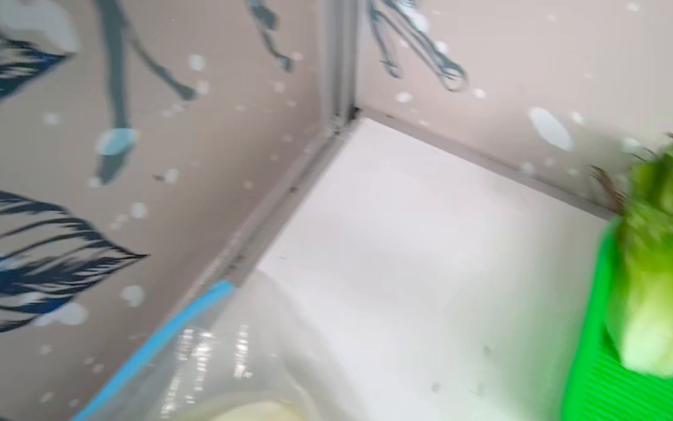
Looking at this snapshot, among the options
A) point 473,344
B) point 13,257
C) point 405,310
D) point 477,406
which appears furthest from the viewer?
point 405,310

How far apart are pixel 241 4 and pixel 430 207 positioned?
257mm

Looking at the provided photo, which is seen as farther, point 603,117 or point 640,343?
point 603,117

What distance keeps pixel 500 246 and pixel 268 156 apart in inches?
11.17

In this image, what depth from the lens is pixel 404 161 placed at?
20.17 inches

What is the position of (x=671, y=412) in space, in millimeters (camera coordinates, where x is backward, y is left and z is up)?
(-318, -301, -169)

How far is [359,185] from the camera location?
0.49 meters

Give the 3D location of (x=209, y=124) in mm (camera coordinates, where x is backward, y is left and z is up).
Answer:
(-406, 110, 70)

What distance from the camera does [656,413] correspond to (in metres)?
0.32

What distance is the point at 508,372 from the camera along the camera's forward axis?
349mm

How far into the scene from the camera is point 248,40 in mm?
412

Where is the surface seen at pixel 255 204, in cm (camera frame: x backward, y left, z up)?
(-52.3, 9.3, 0.4)

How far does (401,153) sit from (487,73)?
0.436ft

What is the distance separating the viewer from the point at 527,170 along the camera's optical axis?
528mm

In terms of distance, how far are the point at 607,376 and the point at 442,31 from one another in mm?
384

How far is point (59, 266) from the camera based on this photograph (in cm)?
31.8

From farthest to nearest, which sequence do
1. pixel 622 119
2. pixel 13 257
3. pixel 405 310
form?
pixel 622 119 > pixel 405 310 > pixel 13 257

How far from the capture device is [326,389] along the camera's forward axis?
347 mm

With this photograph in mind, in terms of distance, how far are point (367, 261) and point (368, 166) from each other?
0.13m

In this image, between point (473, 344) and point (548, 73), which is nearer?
point (473, 344)

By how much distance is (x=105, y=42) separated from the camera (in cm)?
29.5

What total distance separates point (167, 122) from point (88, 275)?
0.12 metres

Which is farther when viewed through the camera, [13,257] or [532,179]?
[532,179]
